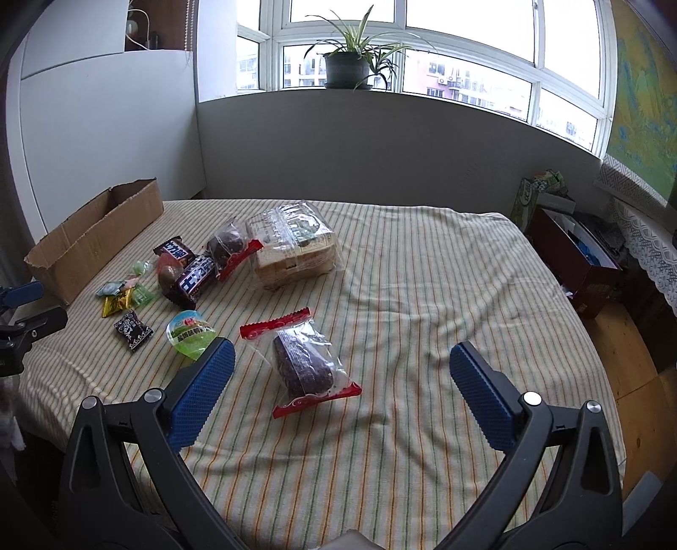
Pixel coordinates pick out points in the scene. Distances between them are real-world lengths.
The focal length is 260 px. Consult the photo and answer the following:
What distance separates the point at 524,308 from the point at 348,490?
0.749 feet

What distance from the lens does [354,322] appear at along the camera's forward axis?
213 millimetres

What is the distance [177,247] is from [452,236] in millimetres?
350

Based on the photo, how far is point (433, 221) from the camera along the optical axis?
36.0 cm

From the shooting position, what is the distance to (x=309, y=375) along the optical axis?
0.463 ft

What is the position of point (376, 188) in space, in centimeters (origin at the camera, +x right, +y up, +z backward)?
(11.5, 24.6, -78.8)

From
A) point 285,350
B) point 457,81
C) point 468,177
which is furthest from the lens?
point 457,81

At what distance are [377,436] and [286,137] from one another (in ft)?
2.586

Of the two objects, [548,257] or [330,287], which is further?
[548,257]

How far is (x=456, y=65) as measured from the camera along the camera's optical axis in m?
1.028

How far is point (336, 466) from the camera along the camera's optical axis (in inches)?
4.73

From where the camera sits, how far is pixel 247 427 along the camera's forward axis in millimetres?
137

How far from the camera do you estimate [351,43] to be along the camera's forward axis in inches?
21.18

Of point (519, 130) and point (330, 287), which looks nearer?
point (330, 287)

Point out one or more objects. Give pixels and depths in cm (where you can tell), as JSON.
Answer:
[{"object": "wrapped dark cake", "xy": [306, 364], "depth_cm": 14.6}, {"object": "potted plant", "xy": [346, 62], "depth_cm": 56.7}, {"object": "dark red box", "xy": [571, 258]}]

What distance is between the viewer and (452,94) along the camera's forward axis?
1148 millimetres

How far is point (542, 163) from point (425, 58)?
923mm

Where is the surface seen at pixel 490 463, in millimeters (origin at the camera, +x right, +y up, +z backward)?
(98, -128, -113)
